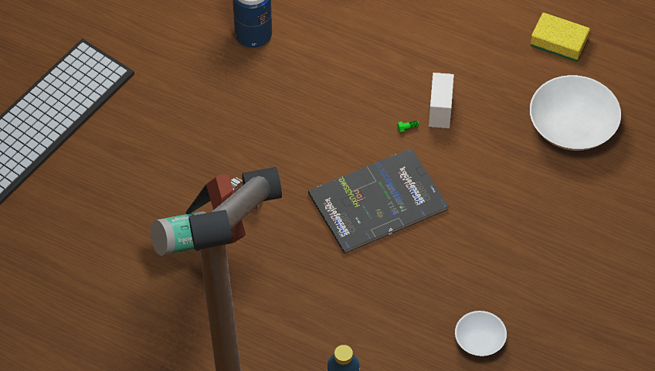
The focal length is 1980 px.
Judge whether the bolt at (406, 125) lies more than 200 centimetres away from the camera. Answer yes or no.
yes

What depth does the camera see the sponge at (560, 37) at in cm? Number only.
377

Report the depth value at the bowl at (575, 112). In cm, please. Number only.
371

